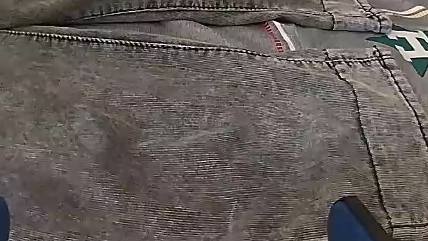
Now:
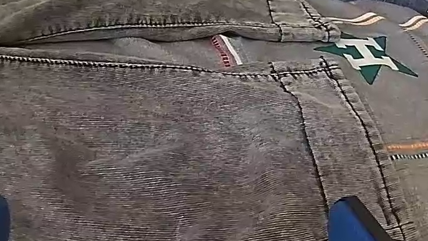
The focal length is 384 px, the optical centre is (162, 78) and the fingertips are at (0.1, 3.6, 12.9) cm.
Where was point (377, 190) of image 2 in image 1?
out of view
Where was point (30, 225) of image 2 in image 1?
[77, 206]
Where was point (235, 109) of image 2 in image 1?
[290, 94]
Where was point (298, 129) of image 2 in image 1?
[353, 117]
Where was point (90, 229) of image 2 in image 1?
[141, 212]
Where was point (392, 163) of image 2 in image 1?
out of view
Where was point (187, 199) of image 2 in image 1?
[241, 184]
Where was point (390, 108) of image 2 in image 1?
out of view
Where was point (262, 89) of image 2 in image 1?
[318, 75]
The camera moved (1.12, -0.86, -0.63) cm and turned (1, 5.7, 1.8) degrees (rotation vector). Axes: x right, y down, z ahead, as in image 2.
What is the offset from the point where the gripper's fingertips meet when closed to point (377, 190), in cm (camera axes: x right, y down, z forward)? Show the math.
Same point in image 1: out of view, so can't triangulate
Depth by eye ≈ 21.2 cm
Right of the camera ≈ 13.9 cm
Down from the camera ≈ 7.2 cm
From the fingertips = (right, down, depth) - fingertips = (13.9, 7.2, 21.2) - (0.1, 3.6, 12.9) = (13.8, 3.6, 8.3) cm
Would the fingertips close on that exact spot? no
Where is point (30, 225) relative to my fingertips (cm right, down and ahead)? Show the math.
Same point in image 1: (77, 206)
Lens distortion: too large to triangulate
Depth by eye ≈ 19.0 cm
Right of the camera ≈ -7.2 cm
Down from the camera ≈ 8.1 cm
From the fingertips = (right, down, depth) - fingertips = (-7.2, 8.1, 19.0) - (0.1, 3.6, 12.9) = (-7.3, 4.5, 6.1) cm
Would the fingertips close on that exact spot? no
